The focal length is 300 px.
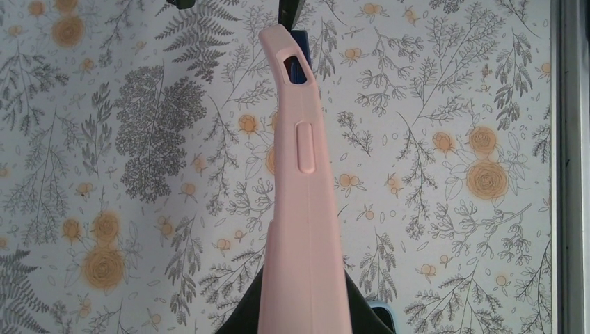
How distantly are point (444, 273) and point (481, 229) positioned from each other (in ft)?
0.19

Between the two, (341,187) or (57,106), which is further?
(57,106)

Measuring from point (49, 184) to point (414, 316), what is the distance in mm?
407

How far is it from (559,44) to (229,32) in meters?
0.35

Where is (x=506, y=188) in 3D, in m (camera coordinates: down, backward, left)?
(0.022, -0.295, -0.208)

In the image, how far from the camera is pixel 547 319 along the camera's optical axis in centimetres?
27.6

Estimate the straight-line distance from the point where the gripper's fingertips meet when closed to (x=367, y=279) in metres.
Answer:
0.22

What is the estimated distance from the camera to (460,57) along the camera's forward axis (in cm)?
31.8

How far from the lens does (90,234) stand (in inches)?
12.51

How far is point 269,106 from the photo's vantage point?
324 mm

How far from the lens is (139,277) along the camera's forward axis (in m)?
0.31

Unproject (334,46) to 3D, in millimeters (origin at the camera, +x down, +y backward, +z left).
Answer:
(-131, -329, -42)

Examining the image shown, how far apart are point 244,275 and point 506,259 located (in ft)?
0.84

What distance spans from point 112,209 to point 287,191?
32.5cm

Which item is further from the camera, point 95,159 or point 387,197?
point 95,159

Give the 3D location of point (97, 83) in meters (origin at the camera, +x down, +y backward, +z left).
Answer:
(-0.095, -0.343, 0.228)

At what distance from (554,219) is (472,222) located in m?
0.08

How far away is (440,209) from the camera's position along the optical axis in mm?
296

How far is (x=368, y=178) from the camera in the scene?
306mm

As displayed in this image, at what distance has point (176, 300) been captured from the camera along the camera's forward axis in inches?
11.86

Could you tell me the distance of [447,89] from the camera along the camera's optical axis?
1.029ft

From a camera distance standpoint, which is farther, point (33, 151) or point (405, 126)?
point (33, 151)

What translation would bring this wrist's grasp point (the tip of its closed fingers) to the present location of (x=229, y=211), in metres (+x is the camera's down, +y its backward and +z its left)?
(0.013, -0.216, 0.070)

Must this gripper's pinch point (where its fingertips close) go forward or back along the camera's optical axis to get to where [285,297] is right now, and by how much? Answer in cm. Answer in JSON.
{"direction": "back", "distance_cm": 4.4}

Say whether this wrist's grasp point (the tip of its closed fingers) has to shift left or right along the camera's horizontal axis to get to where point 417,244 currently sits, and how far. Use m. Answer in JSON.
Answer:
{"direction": "right", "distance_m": 0.116}
